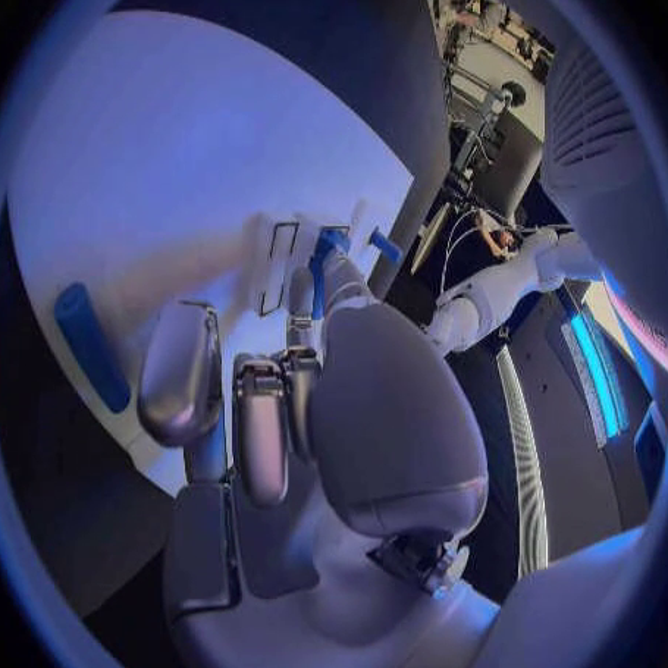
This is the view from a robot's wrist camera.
How far from the camera would you say the surface at (213, 237) is?
A) 26.6 centimetres
B) 4.5 centimetres
C) 8.1 centimetres
D) 14.7 centimetres
C
How far is it from the surface at (489, 419) over to the surface at (361, 172)?
A) 437.6 centimetres
B) 219.9 centimetres
B
Please compare the surface at (241, 344) and the surface at (228, 289) and say which is nearer to the camera.
A) the surface at (228, 289)
B) the surface at (241, 344)
A
I'd like the distance from the camera to the surface at (361, 172).
A) 4.4 centimetres
B) 8.2 centimetres
C) 15.1 centimetres
D) 28.0 centimetres
C
How far away from the viewer does the surface at (489, 419) sit?
A) 249.6 centimetres
B) 406.5 centimetres
C) 153.3 centimetres
C
Give me the depth of the surface at (326, 137).
A) 10.0 centimetres
B) 17.8 centimetres
C) 3.2 centimetres
D) 5.7 centimetres
A
